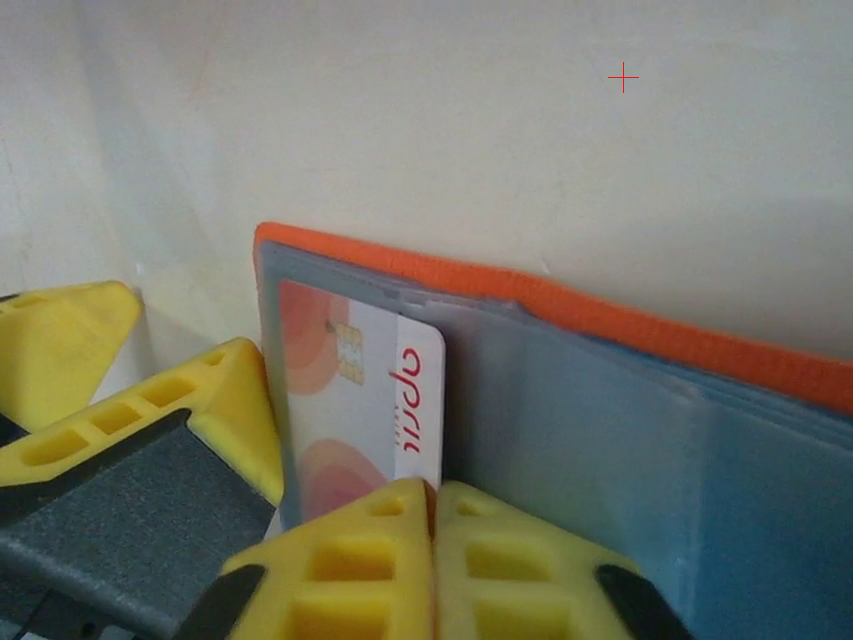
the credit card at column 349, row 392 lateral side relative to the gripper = left
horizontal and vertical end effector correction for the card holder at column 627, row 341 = right by 3 cm, up by 4 cm
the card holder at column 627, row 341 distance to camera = 7 cm
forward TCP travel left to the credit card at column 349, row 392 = 2 cm
